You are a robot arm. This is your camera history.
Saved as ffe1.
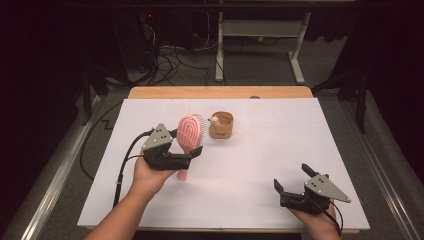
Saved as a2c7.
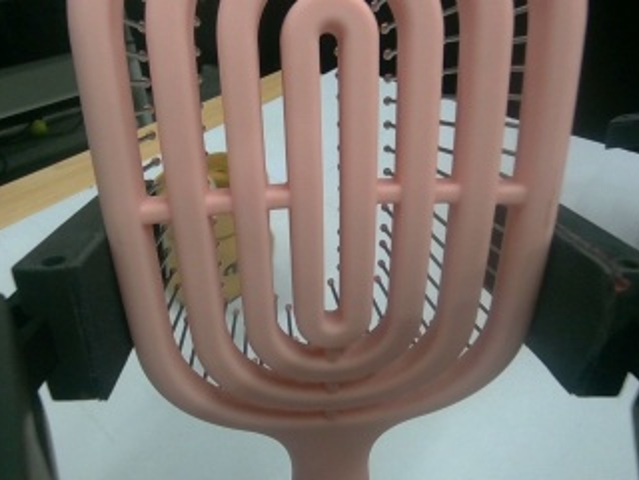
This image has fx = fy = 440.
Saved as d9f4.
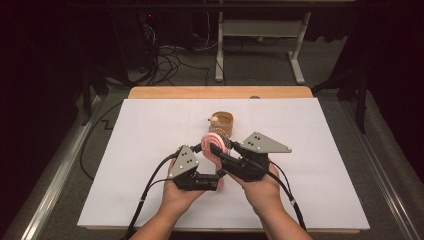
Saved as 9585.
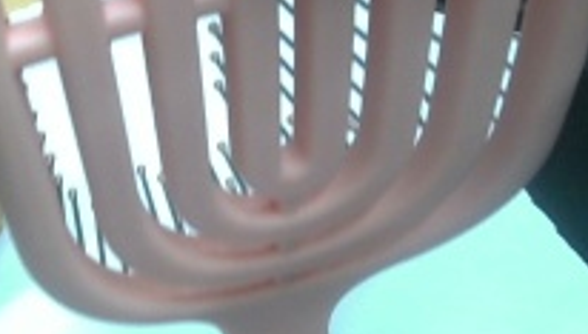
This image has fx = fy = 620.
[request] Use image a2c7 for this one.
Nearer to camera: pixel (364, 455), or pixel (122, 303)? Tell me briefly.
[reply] Looks like pixel (122, 303).
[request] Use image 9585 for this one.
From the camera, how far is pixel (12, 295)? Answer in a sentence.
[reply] Its depth is about 25.1 centimetres.
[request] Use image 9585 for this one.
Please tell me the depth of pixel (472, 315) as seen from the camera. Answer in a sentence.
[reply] It's 27.2 centimetres away.
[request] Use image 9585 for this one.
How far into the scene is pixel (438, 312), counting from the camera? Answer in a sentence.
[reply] I'd say 27.1 centimetres.
